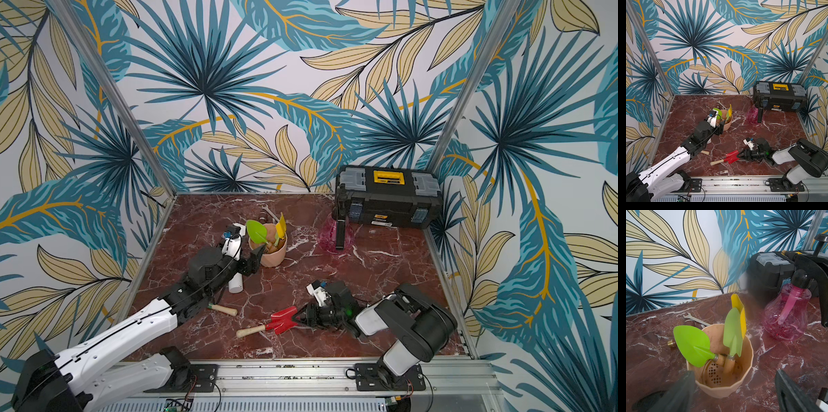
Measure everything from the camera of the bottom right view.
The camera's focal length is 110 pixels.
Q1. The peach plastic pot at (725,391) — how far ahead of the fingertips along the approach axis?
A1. 5.4 cm

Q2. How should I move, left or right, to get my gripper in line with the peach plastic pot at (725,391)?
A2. left

